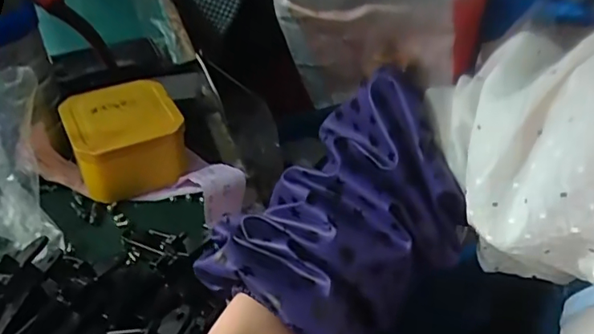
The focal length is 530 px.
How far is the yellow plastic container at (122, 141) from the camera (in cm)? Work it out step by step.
Edges: (73, 152), (184, 117)
Actual size ≈ 11.3 cm
Size in pixels = sqrt((184 - 73)^2 + (152 - 117)^2) = 116 px
Distance = focal length * actual size / size in pixels = 530 * 11.3 / 116 = 51.6 cm
